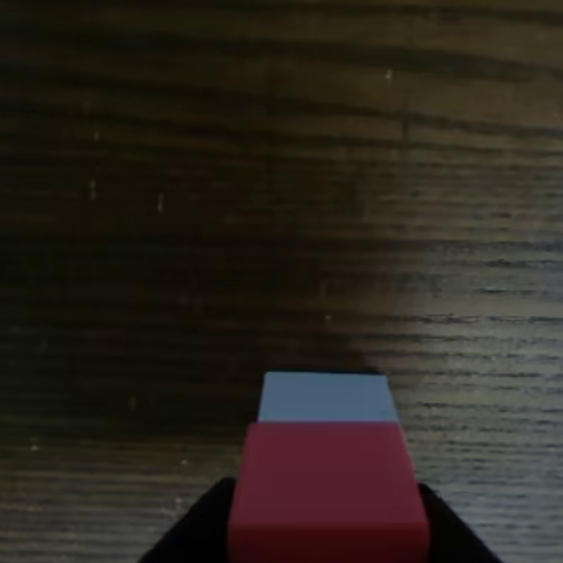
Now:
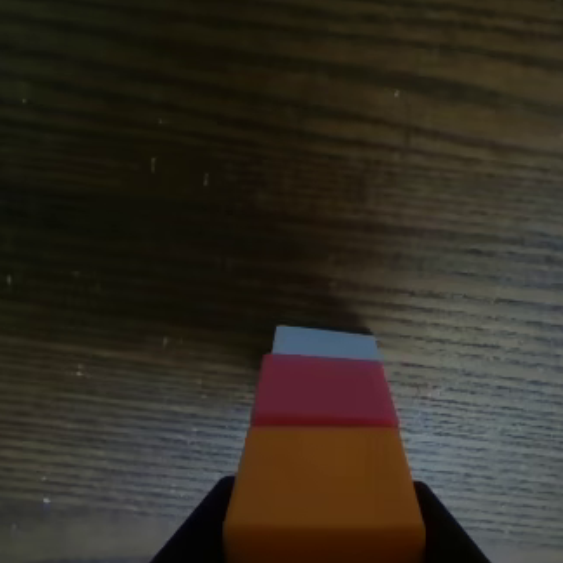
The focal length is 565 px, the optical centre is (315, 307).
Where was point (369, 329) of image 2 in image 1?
[378, 368]
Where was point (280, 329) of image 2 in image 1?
[270, 374]
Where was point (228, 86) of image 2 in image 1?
[175, 84]
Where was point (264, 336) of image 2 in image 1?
[252, 385]
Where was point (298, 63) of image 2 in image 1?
[260, 48]
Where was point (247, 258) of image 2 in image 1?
[221, 295]
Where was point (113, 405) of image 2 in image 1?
[79, 481]
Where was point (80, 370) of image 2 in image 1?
[35, 444]
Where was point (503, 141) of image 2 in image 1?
[527, 124]
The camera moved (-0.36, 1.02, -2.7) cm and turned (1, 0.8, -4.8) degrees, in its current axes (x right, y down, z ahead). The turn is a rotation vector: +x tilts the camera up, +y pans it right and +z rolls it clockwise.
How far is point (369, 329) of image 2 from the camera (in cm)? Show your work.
Same point in image 1: (378, 368)
Lens distortion: small
Corrected for the turn = (378, 368) rotated by (-1, -0.8, 4.8) degrees = (364, 383)
Disparity in y = 383 - 329 = 54 px
Pixels from centre = 383 - 307 = 76 px
Depth = (focal length * move down - pixels from centre * move ahead) / disparity = (565 * 1.02 - 76 * (-2.7)) / 54 = (576.3 - (-205.2)) / 54 = 781.5 / 54 = 14.5 cm
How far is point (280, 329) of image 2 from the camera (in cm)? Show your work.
Same point in image 1: (270, 374)
Lens distortion: small
Corrected for the turn = (270, 374) rotated by (-1, -0.8, 4.8) degrees = (256, 380)
Disparity in y = 380 - 329 = 51 px
Pixels from centre = 380 - 307 = 73 px
Depth = (focal length * move down - pixels from centre * move ahead) / disparity = (565 * 1.02 - 73 * (-2.7)) / 51 = (576.3 - (-197.1)) / 51 = 773.4 / 51 = 15.2 cm
